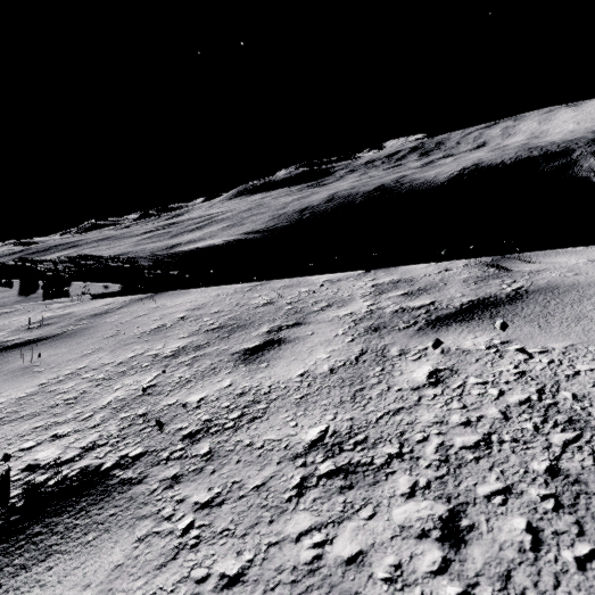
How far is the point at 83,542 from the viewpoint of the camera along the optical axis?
0.98 m

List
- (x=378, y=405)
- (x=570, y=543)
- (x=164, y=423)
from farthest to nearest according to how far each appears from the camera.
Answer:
(x=164, y=423) → (x=378, y=405) → (x=570, y=543)

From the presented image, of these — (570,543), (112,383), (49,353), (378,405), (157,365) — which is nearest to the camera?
(570,543)

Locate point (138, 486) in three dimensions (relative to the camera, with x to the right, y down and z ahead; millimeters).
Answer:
(-508, 606, 1168)

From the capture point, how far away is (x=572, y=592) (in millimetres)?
624

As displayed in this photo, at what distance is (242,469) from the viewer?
1.15 metres

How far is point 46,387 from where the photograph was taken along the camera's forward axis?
7.78 ft

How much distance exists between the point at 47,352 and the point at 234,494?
2.92 meters

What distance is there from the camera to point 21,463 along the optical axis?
4.80ft

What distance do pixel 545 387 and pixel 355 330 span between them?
1.14 m

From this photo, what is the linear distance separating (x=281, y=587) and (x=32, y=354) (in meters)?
3.34

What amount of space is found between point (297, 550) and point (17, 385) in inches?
102

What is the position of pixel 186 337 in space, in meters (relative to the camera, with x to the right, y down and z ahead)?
(-0.88, 0.32, 2.90)

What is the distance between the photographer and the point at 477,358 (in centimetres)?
156

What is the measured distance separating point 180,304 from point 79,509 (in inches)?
120

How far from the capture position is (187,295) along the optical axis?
446 centimetres

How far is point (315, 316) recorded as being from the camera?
109 inches

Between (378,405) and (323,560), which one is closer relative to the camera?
(323,560)

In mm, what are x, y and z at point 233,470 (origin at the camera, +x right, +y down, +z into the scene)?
(-200, 548, 1149)

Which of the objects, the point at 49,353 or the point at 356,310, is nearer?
the point at 356,310

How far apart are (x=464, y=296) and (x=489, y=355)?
1.05 m

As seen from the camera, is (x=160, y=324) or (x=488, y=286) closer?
(x=488, y=286)

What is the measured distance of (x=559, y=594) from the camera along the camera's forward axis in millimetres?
625
